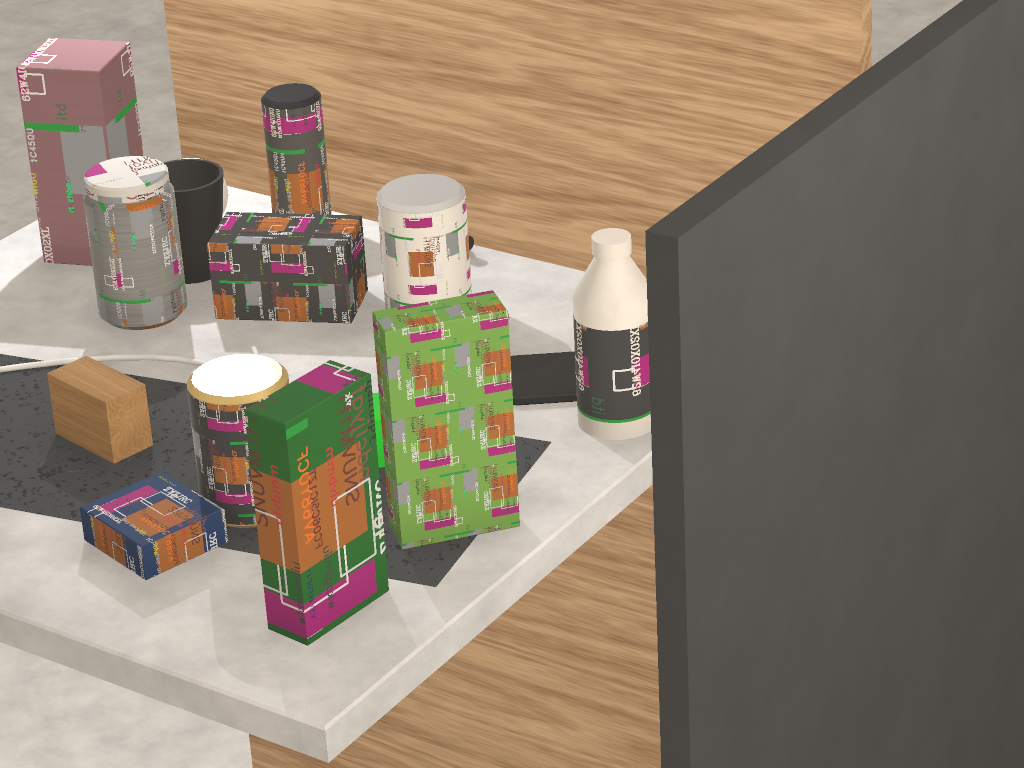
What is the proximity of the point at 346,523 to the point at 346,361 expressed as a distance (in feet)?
1.28

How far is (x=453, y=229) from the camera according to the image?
224.3 cm

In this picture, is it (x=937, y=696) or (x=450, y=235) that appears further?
(x=450, y=235)

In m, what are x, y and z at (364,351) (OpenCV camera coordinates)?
(-0.122, -0.027, 2.241)

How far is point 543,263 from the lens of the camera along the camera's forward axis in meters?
2.37

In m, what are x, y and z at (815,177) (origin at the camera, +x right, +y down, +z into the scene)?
(0.173, -0.117, 1.545)

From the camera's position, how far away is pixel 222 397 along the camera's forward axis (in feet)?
6.39

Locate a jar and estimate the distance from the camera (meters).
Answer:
(134,242), 2.253 meters

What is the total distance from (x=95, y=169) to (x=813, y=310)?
875 mm

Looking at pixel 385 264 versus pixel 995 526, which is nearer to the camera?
pixel 995 526

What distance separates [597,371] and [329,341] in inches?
11.56

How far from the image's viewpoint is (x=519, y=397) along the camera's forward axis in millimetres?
2142

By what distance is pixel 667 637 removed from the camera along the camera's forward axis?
5.082 feet

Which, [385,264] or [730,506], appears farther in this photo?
[385,264]

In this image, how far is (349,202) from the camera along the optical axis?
2.58 metres

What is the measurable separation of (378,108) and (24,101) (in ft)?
1.11

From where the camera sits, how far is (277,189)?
7.932ft

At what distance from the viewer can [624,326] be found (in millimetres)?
2044

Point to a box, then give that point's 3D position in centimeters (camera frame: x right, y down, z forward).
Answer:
(75, 131), at (-37.8, -21.9, 235.3)
